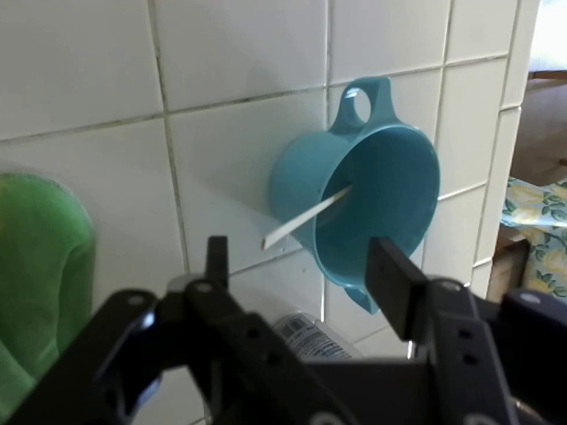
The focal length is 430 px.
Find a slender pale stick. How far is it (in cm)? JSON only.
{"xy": [307, 217], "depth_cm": 22.9}
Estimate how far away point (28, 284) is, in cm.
20.9
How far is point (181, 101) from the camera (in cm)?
23.4
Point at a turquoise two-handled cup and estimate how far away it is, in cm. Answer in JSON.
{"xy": [388, 189], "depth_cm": 27.8}
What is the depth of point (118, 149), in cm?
22.6
